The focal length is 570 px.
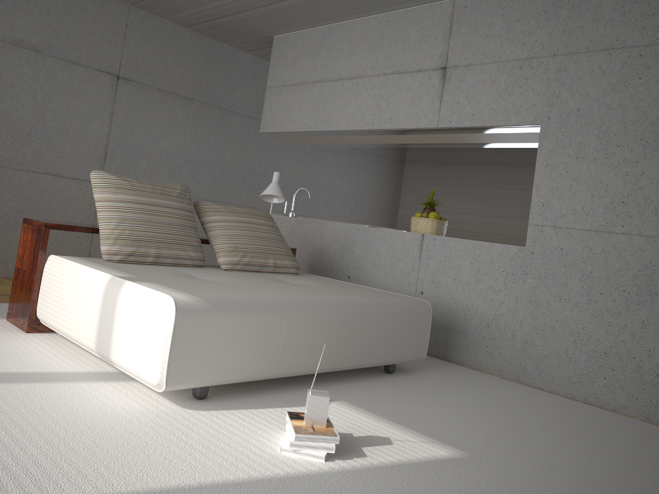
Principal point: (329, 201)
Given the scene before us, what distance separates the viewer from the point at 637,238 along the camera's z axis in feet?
12.5

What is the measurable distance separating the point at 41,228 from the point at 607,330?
12.6 feet

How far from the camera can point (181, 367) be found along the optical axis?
2635mm

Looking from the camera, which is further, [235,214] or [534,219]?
[235,214]

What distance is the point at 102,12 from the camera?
625 centimetres

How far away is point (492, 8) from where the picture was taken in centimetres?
483

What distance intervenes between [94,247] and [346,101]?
127 inches

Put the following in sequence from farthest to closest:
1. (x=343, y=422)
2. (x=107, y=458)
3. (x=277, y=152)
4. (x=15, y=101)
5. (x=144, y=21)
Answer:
1. (x=277, y=152)
2. (x=144, y=21)
3. (x=15, y=101)
4. (x=343, y=422)
5. (x=107, y=458)

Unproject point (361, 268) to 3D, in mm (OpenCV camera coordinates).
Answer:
(304, 641, 5434)

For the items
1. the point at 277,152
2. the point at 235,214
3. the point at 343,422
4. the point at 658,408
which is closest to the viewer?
the point at 343,422

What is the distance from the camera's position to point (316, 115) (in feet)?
20.2

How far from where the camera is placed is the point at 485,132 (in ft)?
16.3

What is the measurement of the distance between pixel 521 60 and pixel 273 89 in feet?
10.1

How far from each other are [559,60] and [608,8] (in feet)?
1.55

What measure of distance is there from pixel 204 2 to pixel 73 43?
4.77 feet

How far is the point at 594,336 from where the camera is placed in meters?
3.92

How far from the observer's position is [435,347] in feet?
15.6

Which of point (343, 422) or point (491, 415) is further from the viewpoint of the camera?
point (491, 415)

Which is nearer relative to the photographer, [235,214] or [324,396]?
[324,396]

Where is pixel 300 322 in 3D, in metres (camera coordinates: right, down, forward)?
(-0.16, 0.67, 3.17)

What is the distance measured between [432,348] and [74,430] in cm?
317

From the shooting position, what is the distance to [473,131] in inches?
196

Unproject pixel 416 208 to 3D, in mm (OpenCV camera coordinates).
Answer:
(1532, 116, 10071)
